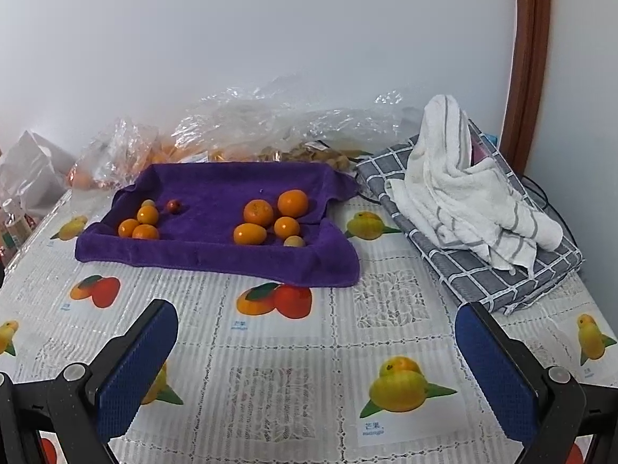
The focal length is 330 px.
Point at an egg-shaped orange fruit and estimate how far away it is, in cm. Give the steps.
Position in the image: (246, 234)
Endpoints: (233, 233), (266, 233)
Size in pixels = 266 - 233 = 33 px
Real size: about 4.2 cm
Depth = focal length * real size / size in pixels = 330 * 4.2 / 33 = 42.0 cm
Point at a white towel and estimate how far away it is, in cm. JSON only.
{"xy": [462, 205], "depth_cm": 37.0}
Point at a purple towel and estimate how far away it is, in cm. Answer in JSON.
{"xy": [193, 246], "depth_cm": 37.3}
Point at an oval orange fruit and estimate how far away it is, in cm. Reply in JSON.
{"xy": [294, 203], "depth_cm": 44.7}
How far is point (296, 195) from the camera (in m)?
0.451
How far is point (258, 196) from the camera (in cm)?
51.4
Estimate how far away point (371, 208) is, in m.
0.491
